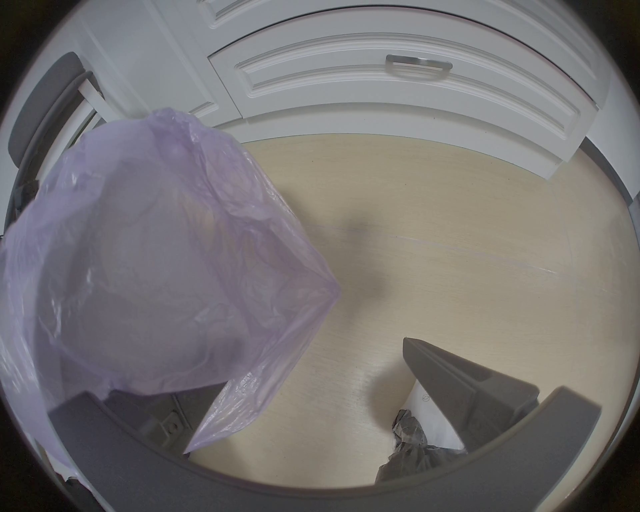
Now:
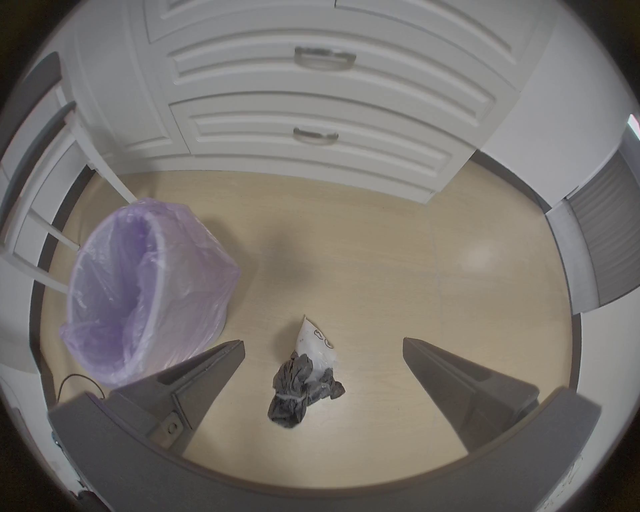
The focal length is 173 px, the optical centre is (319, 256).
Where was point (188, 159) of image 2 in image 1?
[240, 126]
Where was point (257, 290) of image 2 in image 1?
[343, 298]
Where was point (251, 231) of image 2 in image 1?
[330, 204]
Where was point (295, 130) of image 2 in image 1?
[388, 57]
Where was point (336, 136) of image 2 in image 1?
[448, 65]
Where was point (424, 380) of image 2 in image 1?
on the gripper
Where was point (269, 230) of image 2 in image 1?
[359, 201]
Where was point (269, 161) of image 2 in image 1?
[348, 112]
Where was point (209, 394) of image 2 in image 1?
on the gripper
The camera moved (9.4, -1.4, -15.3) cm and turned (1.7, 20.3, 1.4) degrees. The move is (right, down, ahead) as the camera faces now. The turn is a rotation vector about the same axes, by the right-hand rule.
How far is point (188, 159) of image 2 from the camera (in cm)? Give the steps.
Same point in image 1: (240, 126)
Lens distortion: too large to triangulate
Depth ≈ 44.7 cm
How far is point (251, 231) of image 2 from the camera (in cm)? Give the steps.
Same point in image 1: (330, 204)
Lens distortion: small
With the camera's turn undone = (330, 204) rotated by (-1.7, -20.3, -1.4) degrees = (266, 208)
Shift in y = 208 − 231 = -23 px
Pixels from centre = 208 − 256 = -48 px
Depth = (focal length × move down − pixels from centre × move ahead) / shift = (173 × (-1.4) − (-48) × (-15.3)) / (-23) = (-242.2 − 734.4) / (-23) = -976.6 / (-23) = 42.5 cm
